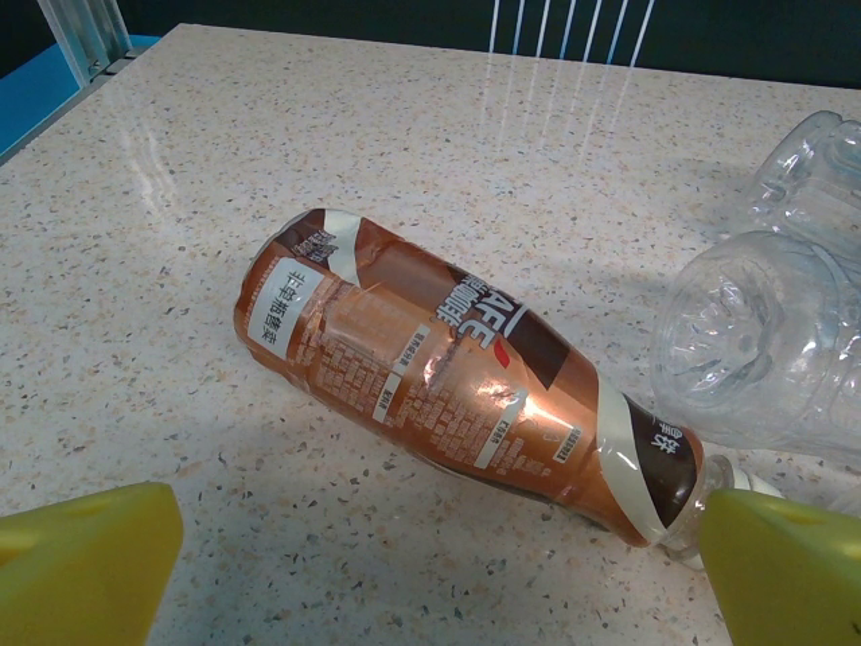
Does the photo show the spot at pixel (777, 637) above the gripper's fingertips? No.
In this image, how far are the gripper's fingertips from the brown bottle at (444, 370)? Approx. 4.9 cm.
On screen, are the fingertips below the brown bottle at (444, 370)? Yes.
